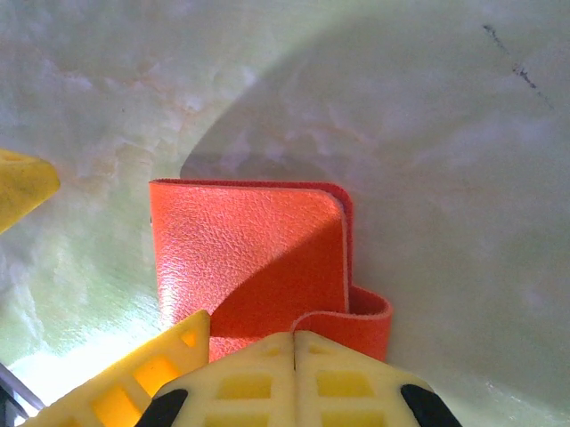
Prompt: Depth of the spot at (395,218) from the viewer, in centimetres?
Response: 9 cm.

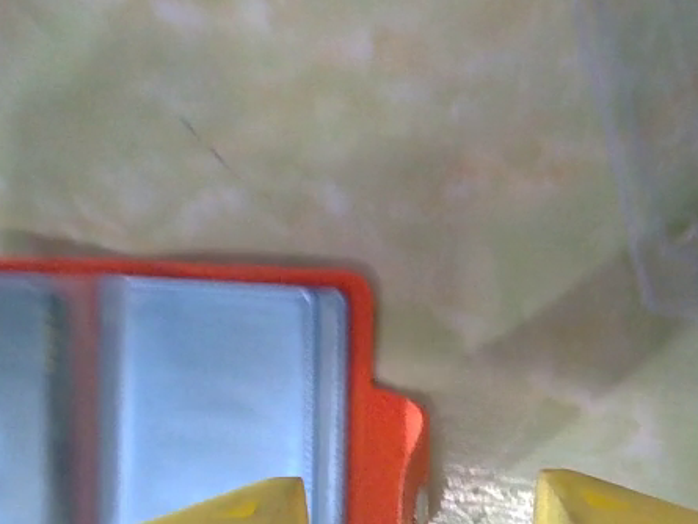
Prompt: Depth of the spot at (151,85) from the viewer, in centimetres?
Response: 17 cm.

